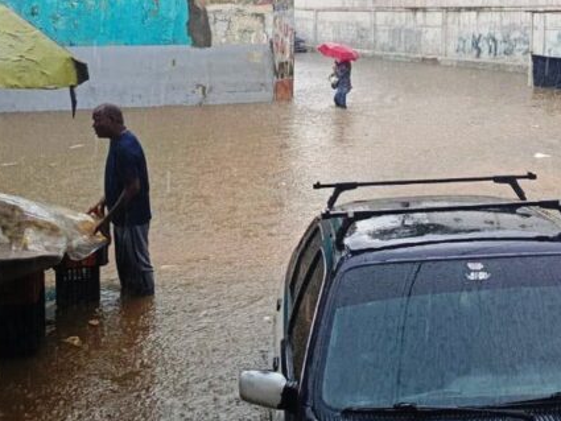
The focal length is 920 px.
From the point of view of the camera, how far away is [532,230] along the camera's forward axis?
13.4 ft

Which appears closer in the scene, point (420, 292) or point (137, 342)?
point (420, 292)

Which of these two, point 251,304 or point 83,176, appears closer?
point 251,304

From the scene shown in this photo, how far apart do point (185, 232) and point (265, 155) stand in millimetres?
5014

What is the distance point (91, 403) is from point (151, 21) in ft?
53.7

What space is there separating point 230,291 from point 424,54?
31012 mm

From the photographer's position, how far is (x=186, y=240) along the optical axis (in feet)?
31.8

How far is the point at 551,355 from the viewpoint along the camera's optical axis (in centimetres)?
347

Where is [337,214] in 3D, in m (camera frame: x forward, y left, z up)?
(4.17, -0.26, -0.02)

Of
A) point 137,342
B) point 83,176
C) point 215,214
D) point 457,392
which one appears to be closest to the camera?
point 457,392

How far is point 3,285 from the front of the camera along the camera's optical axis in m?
6.24

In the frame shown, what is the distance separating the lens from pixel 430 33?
3714 cm

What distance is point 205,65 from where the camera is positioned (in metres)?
21.6

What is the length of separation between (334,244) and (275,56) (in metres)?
18.4

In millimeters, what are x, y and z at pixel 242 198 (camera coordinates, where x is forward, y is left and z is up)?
(11588, 477, 149)

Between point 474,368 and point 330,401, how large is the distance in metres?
0.56

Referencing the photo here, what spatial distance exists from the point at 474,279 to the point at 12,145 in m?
13.6

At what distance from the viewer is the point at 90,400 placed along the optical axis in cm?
583

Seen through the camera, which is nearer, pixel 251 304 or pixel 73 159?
pixel 251 304

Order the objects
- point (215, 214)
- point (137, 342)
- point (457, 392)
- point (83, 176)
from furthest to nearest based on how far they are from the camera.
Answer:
1. point (83, 176)
2. point (215, 214)
3. point (137, 342)
4. point (457, 392)

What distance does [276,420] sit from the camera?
406 cm

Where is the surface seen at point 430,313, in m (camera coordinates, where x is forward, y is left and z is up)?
(3.63, -0.60, -0.41)

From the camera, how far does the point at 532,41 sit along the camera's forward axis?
28.5 meters
